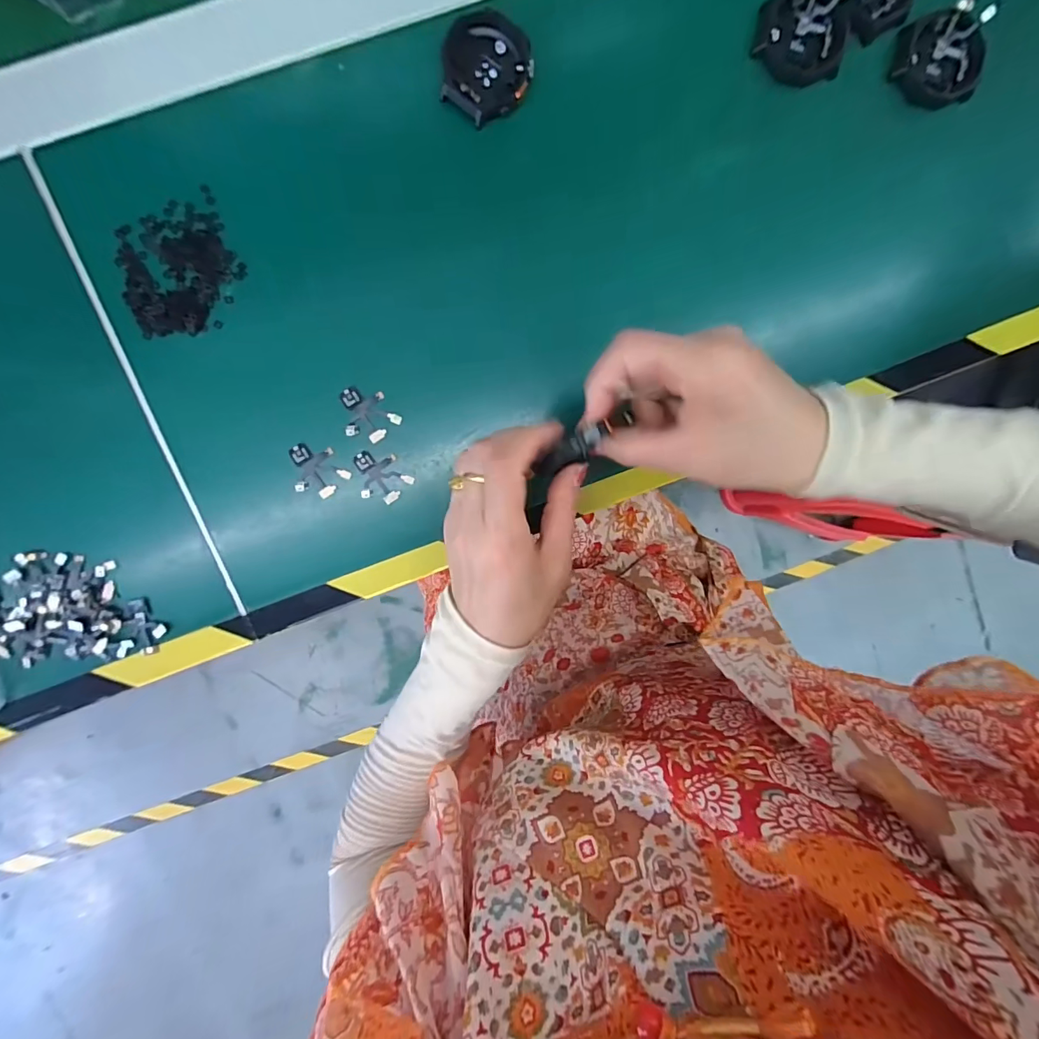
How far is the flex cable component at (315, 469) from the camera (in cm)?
27.9
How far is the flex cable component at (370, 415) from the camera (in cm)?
27.7
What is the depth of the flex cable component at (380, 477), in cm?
28.3
